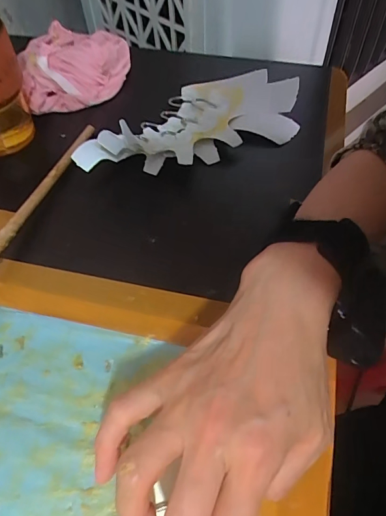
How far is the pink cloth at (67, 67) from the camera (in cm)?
45.8
